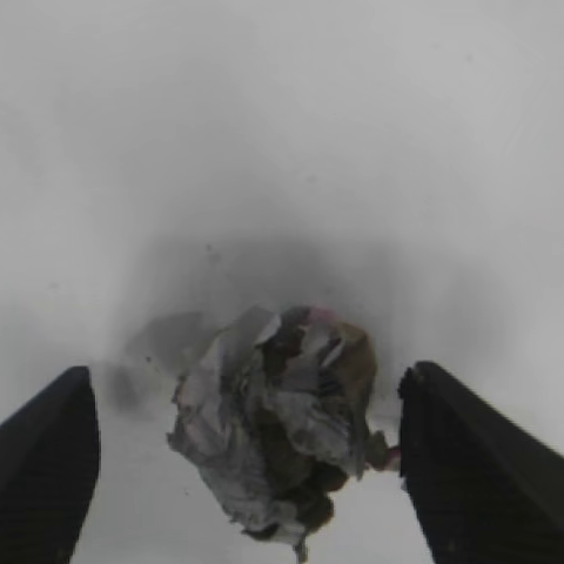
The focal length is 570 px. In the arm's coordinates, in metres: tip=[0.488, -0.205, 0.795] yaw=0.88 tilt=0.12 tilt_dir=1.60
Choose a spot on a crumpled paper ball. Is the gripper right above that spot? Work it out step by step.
Crumpled paper ball: at (276, 429)
Spot straight below the gripper: (247, 380)
Gap right in the picture ~ 0.006 m
Gap up in the picture ~ -0.008 m
Picture right, in the arm's axes = (cos(yaw), sin(yaw)) = (cos(0.88), sin(0.88)) = (0.637, 0.771)
Picture up, in the arm's axes = (-sin(yaw), cos(yaw)) = (-0.771, 0.637)
Move = gap right * picture right + gap up * picture up = 0.006 * (0.637, 0.771) + (-0.008) * (-0.771, 0.637) = (0.010, 0.000) m
Goal = tip + move = (0.488, -0.205) + (0.010, 0.000) = (0.498, -0.205) m
Distance to move = sqrt(0.010**2 + 0.000**2) = 0.010 m
Lined up (within 0.02 m)? 0.010 < 0.02, so yes
